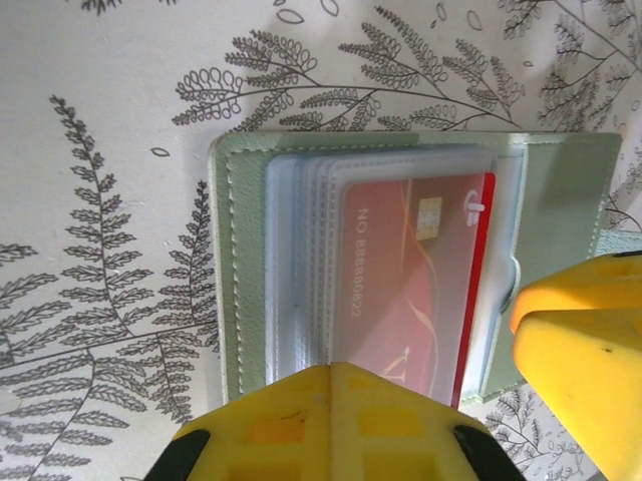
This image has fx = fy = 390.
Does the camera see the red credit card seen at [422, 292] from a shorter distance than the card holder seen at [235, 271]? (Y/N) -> N.
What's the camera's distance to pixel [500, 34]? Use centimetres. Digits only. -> 11.5
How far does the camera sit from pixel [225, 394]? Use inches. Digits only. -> 3.8
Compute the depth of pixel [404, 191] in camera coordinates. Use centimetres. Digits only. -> 9.6
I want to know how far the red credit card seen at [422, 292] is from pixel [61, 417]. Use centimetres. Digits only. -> 9.0
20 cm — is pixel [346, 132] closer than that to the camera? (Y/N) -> Y.
